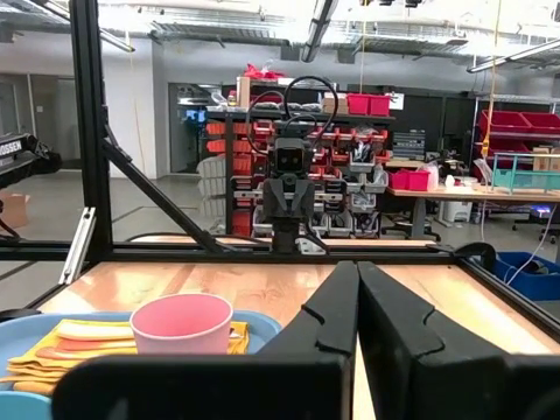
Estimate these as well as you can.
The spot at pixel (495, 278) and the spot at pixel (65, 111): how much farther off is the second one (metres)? about 4.60 metres
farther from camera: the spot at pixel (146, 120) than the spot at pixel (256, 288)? yes
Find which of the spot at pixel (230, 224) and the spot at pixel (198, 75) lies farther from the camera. the spot at pixel (198, 75)
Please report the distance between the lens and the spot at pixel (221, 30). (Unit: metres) about 4.93 metres
